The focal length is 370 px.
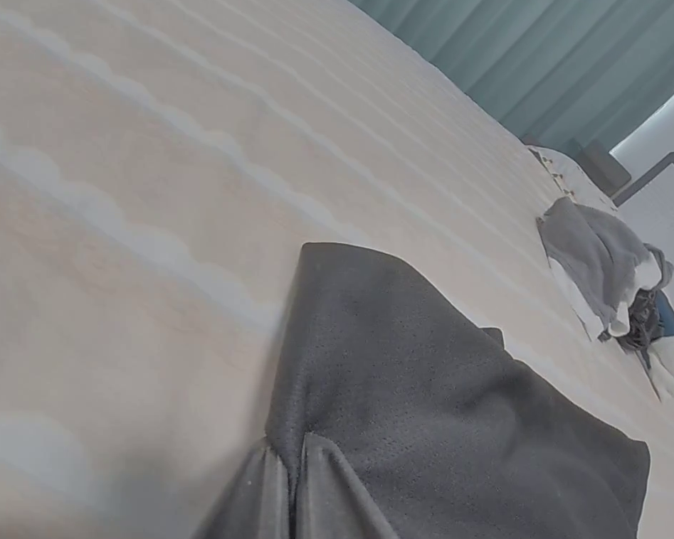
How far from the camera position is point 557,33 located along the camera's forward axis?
4.029 ft

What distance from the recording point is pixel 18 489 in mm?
59

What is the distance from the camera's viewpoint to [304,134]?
0.782 ft

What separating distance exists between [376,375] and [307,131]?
0.575ft

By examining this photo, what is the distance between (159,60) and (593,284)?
52.6 cm

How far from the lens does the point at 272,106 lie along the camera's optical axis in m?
0.23

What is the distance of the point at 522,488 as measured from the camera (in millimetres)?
146

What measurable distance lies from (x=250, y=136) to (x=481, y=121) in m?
0.88

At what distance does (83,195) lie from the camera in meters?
0.11

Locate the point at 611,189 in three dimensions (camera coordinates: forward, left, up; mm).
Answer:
(1347, -1150, 316)

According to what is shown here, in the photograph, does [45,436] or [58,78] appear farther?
[58,78]

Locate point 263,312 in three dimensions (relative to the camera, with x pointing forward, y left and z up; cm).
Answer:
(13.8, 2.8, -1.7)

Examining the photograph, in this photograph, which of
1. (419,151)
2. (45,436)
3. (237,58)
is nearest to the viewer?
(45,436)

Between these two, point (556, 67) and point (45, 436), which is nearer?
point (45, 436)

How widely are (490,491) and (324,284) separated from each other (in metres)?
0.11

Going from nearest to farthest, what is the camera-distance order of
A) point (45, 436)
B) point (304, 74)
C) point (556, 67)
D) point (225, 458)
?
point (45, 436), point (225, 458), point (304, 74), point (556, 67)

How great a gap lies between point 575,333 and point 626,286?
0.12 metres

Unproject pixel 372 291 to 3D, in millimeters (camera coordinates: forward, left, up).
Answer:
(153, -15, -9)

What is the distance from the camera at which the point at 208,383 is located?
0.11 metres

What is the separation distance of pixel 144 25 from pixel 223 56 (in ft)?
0.20

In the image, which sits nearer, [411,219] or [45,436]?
[45,436]

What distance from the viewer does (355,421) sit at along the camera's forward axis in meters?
0.12

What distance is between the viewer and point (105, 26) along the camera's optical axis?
173 millimetres
